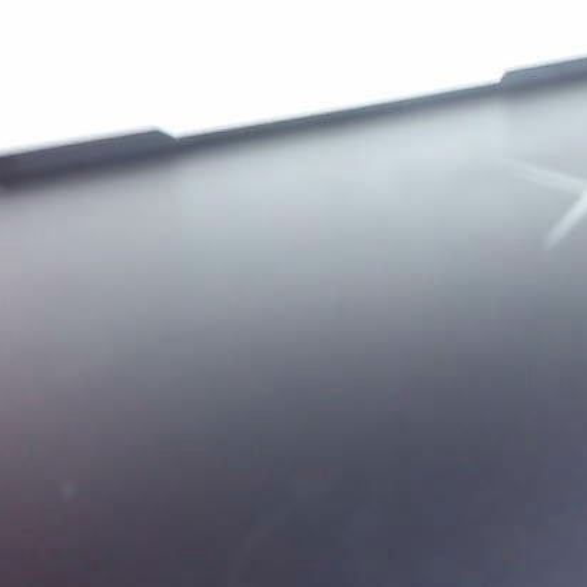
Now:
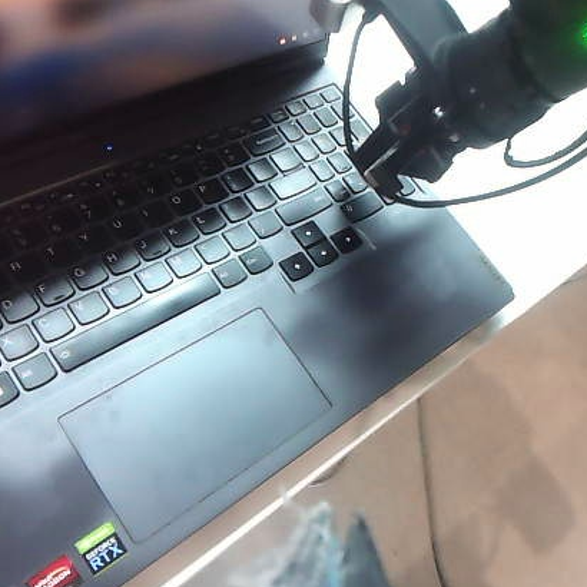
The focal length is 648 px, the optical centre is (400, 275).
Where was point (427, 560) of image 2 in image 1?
out of view
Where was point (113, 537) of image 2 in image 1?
out of view
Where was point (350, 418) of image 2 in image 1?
out of view
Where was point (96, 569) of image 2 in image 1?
out of view
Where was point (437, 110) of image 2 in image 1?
out of view
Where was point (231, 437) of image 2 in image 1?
out of view
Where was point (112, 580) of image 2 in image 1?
out of view
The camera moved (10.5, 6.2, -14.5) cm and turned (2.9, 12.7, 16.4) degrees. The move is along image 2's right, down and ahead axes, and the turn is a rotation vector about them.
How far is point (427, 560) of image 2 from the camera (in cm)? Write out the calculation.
In image 1: out of view, so can't triangulate
Estimated depth: about 111.0 cm
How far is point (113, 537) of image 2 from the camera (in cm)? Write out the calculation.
In image 1: out of view, so can't triangulate
Estimated depth: about 31.4 cm
